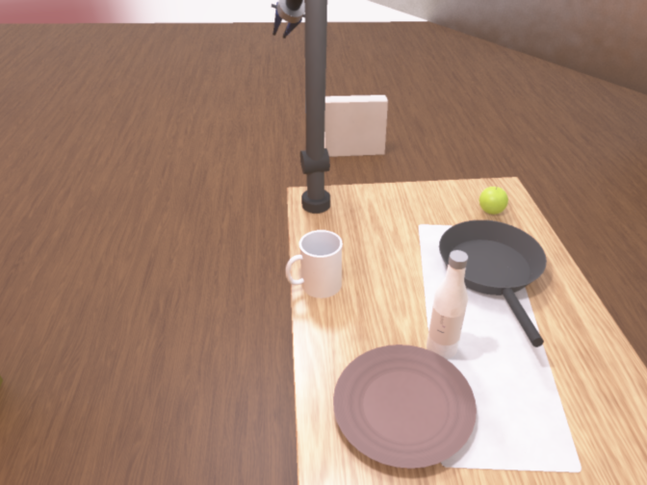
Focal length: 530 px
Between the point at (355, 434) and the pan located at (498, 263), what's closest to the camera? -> the point at (355, 434)
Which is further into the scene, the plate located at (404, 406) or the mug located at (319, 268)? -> the mug
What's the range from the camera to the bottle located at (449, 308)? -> about 90.3 cm
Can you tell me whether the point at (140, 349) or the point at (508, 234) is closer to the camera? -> the point at (508, 234)
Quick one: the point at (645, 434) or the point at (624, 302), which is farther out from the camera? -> the point at (624, 302)
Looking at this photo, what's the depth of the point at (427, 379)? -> about 94.7 cm
